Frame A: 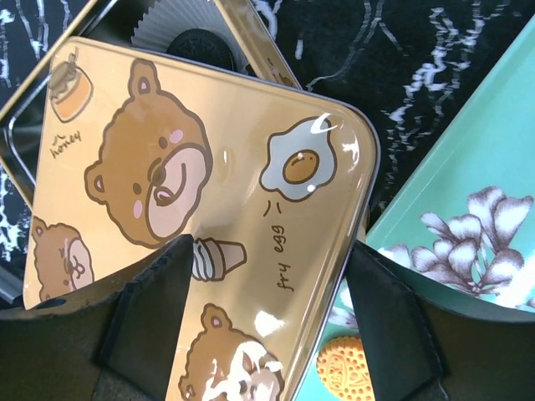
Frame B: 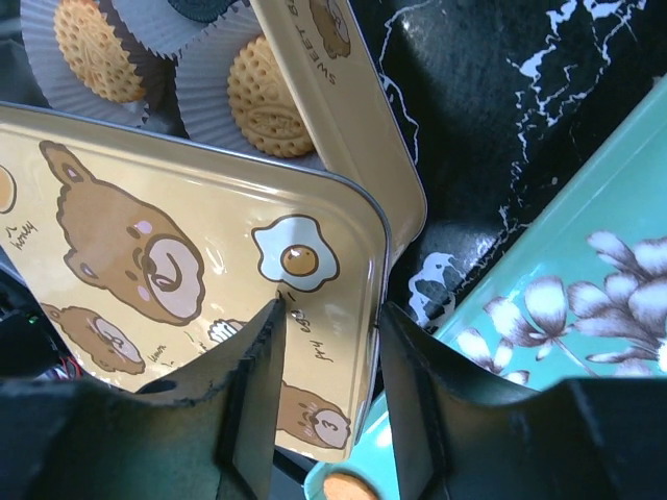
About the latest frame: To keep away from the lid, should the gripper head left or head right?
Right
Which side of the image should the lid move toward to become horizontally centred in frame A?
Right
